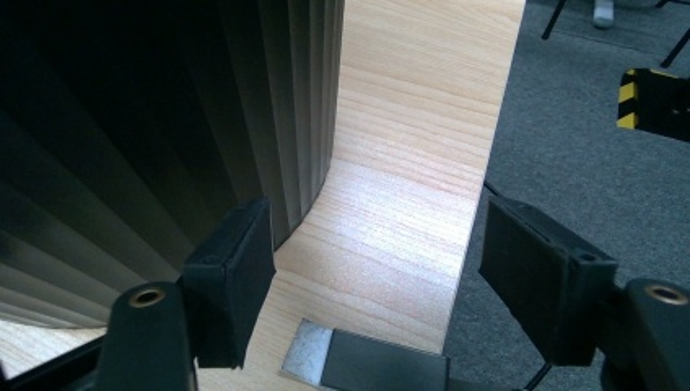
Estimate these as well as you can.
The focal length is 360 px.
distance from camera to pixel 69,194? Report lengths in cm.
Approx. 7 cm.
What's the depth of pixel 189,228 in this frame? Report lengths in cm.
Approx. 9 cm.
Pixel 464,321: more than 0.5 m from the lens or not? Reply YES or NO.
YES.
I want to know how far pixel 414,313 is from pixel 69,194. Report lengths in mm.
Approx. 120 mm.
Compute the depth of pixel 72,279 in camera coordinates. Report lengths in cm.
Approx. 9 cm.
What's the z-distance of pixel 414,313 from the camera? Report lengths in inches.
Approx. 6 in.
